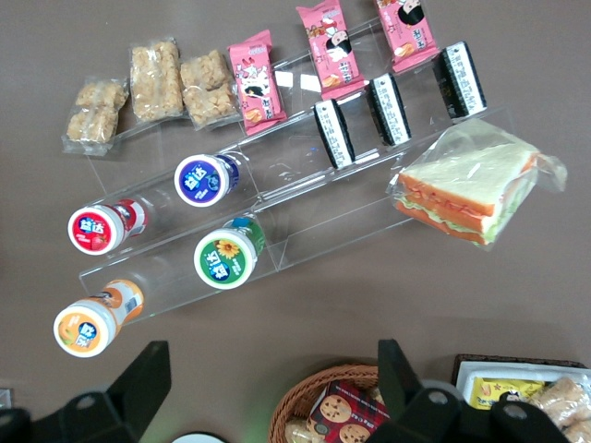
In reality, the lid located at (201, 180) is 0.06 metres wide.
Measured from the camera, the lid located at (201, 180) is 0.37 metres away.
